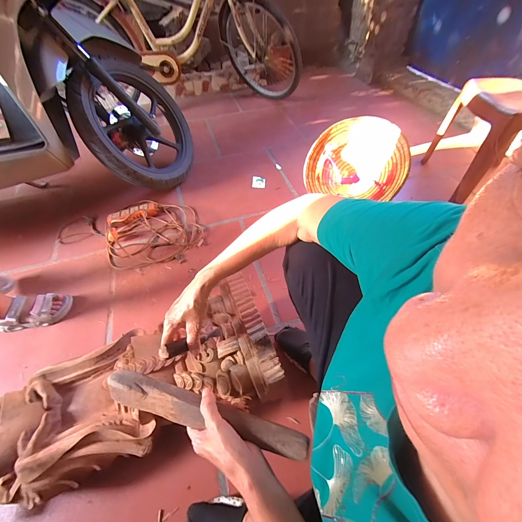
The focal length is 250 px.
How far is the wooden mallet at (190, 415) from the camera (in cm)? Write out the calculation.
Opposite edges: (107, 381), (308, 450)
Real span ≈ 32.5 cm
Apparent span = √((308 − 107)² + (450 − 381)²) = 213 px
Distance from the camera = focal length × real span ÷ apparent span = 250 × 32.5 ÷ 213 = 38.1 cm
